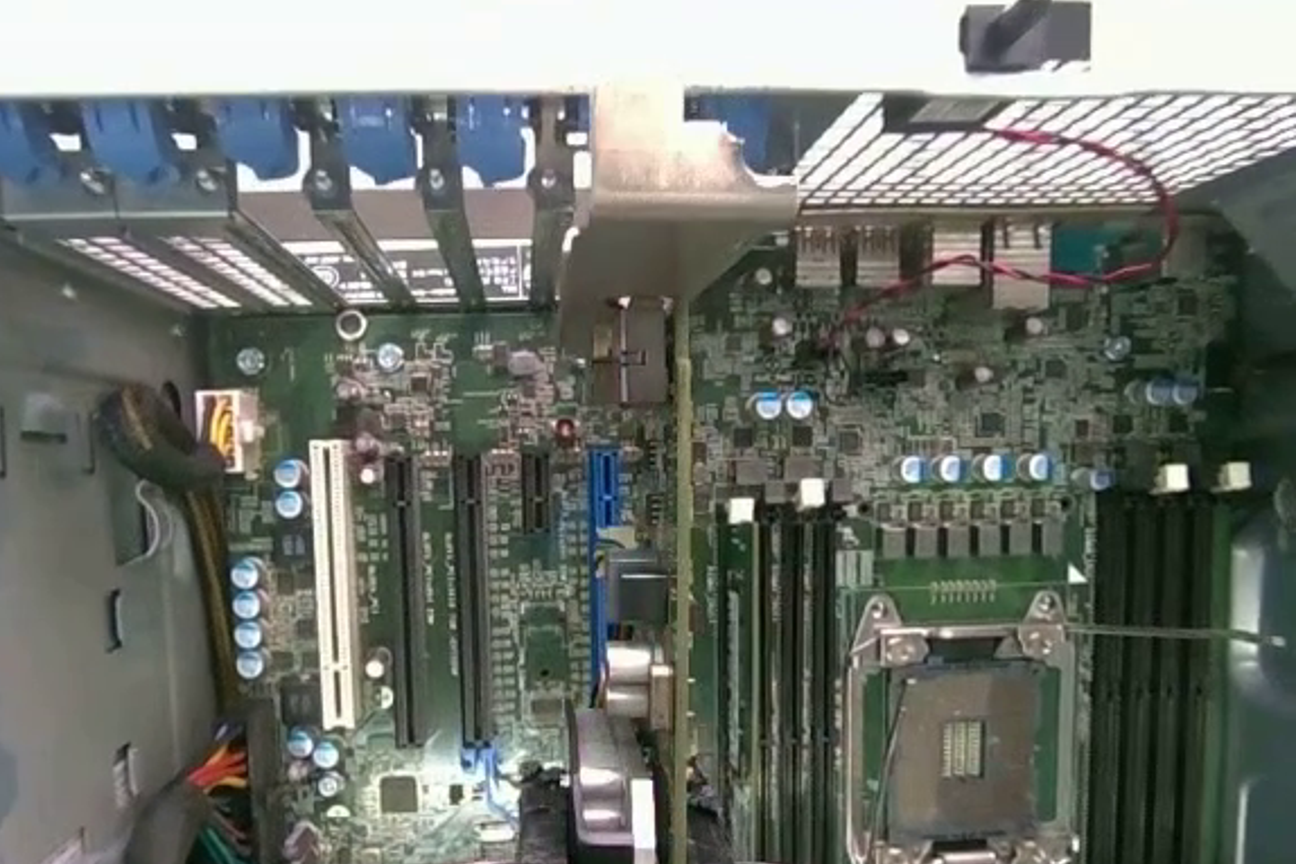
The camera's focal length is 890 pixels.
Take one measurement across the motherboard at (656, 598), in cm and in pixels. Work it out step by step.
True size ≈ 27.4 cm
Edges: (232, 573), (1190, 630)
Size in the image = √((1190 - 232)² + (630 - 573)²) = 960 px
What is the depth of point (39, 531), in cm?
18.2
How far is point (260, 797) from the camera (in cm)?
25.8
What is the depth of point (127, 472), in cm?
22.3
